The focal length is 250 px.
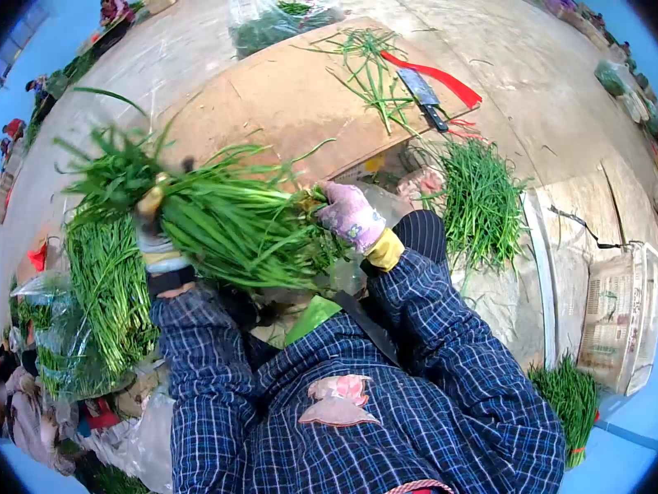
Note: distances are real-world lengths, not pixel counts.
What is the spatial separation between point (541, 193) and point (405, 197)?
721 mm

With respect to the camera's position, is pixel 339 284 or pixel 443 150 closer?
pixel 339 284

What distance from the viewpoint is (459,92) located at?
58.1 centimetres

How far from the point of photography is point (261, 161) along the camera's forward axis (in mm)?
583

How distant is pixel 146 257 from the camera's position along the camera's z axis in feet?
0.88

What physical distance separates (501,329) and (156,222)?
1131 mm

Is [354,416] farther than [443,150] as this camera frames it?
No

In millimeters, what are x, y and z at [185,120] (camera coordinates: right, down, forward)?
(-466, -414, 647)

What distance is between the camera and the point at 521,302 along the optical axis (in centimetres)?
82.1

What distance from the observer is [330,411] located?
0.22 m

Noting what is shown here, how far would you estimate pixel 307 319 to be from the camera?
62.2cm

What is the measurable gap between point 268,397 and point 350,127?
623 millimetres

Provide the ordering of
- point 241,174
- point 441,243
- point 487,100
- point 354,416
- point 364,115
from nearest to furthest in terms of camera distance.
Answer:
point 354,416
point 241,174
point 441,243
point 364,115
point 487,100

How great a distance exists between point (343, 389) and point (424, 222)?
0.33m

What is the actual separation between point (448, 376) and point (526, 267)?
914 mm

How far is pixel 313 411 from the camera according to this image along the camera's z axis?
0.23 meters

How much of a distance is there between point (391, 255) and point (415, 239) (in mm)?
141

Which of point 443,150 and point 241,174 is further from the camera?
point 443,150

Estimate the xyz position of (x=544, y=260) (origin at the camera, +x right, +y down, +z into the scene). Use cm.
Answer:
(98.7, 5.6, 84.0)

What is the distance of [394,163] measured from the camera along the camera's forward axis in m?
0.95

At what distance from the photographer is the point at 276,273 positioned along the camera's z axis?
37.4 cm

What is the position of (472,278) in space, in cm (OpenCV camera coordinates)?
(55.0, 11.8, 85.2)

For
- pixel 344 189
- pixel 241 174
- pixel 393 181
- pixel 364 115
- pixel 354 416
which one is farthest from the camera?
pixel 393 181
